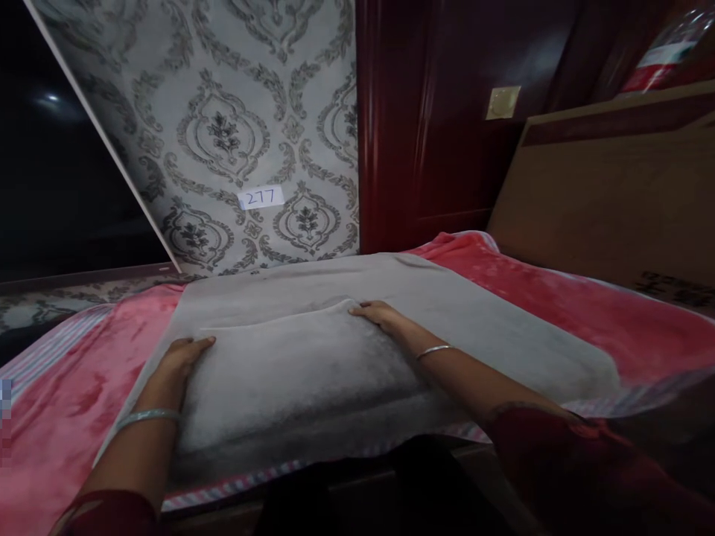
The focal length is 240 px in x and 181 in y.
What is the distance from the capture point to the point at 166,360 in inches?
12.26

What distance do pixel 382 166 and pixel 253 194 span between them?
0.382 m

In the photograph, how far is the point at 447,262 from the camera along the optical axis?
84.2cm

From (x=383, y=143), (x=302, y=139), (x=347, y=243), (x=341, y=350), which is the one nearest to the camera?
(x=341, y=350)

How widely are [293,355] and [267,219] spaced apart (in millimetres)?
518

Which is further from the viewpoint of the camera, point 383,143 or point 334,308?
point 383,143

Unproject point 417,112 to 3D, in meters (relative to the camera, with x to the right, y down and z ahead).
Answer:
(0.145, -0.530, 0.685)

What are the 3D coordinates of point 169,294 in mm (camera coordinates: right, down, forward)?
(-556, 104, 601)

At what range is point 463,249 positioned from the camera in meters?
0.926

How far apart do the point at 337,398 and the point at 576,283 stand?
0.716 m

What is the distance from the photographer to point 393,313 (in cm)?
45.4

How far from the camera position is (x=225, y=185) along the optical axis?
59.2 centimetres

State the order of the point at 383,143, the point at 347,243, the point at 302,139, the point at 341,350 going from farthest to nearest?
the point at 347,243 → the point at 383,143 → the point at 302,139 → the point at 341,350

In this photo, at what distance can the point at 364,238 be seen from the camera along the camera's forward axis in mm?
860

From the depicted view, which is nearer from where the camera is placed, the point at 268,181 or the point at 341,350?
the point at 341,350

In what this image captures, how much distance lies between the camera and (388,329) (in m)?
0.449

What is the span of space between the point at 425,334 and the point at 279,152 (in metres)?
0.646

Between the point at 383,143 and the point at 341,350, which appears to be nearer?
the point at 341,350

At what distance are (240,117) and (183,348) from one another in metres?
0.680

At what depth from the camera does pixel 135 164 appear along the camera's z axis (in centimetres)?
47.5

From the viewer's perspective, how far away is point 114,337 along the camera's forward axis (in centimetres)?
46.1

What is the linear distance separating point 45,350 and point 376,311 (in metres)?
0.813

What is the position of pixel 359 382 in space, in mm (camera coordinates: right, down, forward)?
(1, 228, 374)
